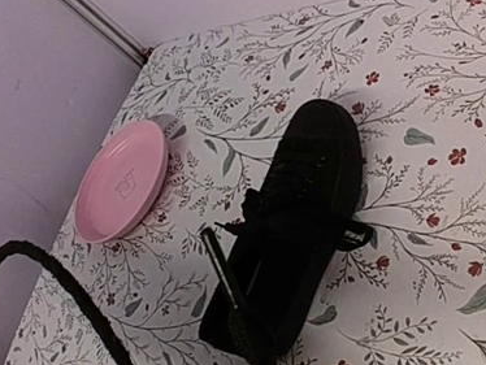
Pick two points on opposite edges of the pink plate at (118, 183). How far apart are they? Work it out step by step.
True span ≈ 19.6 cm
Edges: (87, 242), (157, 124)
Span in the image = sqrt((157 - 87)^2 + (242 - 124)^2) = 137 px
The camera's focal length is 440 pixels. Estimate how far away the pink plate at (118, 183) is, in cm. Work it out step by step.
Distance from the camera = focal length * true span / span in the image = 440 * 19.6 / 137 = 62.9 cm
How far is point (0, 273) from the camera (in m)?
0.683
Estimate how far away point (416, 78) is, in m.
0.418
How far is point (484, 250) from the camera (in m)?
0.299
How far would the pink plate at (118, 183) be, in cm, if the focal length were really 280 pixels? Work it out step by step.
Distance from the camera = focal length * true span / span in the image = 280 * 19.6 / 137 = 40.1 cm
